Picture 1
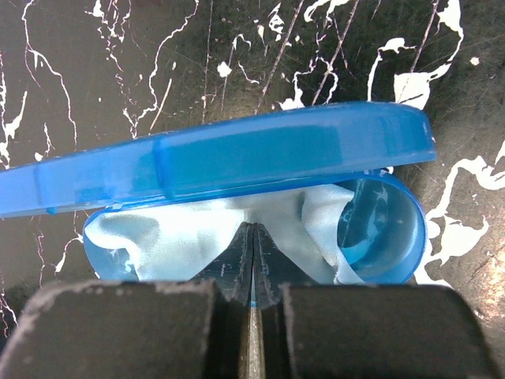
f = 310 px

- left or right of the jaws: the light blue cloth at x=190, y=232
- Left
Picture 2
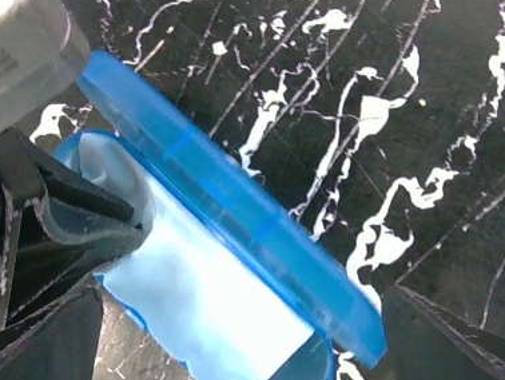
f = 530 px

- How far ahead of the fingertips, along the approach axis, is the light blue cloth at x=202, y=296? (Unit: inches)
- About 2.2 inches
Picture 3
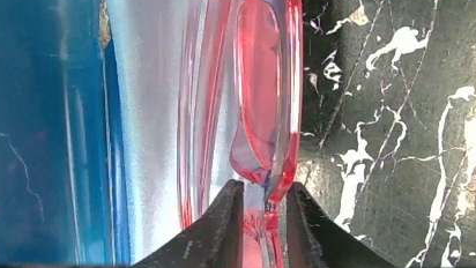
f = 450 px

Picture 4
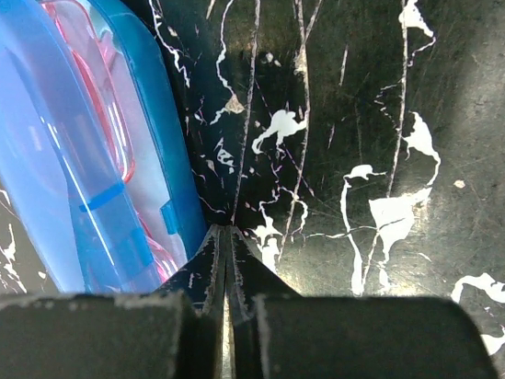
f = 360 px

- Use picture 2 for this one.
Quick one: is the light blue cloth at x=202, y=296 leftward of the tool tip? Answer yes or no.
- Yes
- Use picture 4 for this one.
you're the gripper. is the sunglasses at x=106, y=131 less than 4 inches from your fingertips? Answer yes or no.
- Yes
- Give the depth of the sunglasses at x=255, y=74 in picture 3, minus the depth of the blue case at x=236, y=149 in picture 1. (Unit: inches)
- 2.9 inches
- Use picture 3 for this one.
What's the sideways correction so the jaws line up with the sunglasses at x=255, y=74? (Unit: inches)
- Left: 0.1 inches
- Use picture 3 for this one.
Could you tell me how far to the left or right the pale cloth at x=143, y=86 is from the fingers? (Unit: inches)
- Left: 1.6 inches
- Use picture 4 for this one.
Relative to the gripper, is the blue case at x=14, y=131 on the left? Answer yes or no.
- Yes
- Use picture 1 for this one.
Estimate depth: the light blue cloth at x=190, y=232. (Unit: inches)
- About 6.3 inches
